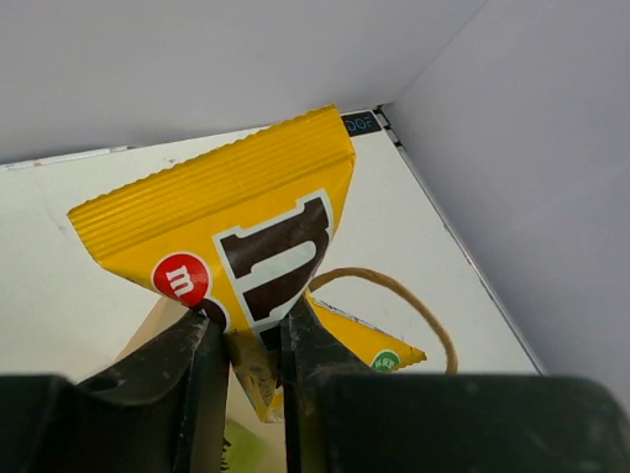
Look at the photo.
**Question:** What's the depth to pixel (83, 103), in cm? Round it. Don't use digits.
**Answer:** forty centimetres

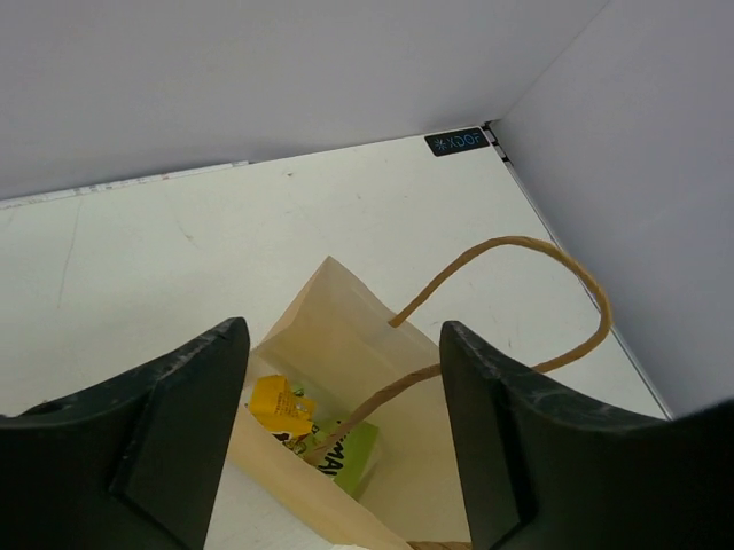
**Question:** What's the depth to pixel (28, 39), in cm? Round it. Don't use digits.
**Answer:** twenty-seven centimetres

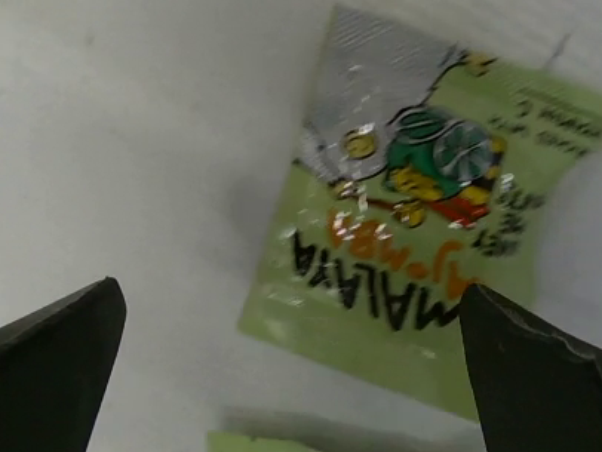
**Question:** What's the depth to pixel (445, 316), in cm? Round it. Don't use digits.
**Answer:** seventeen centimetres

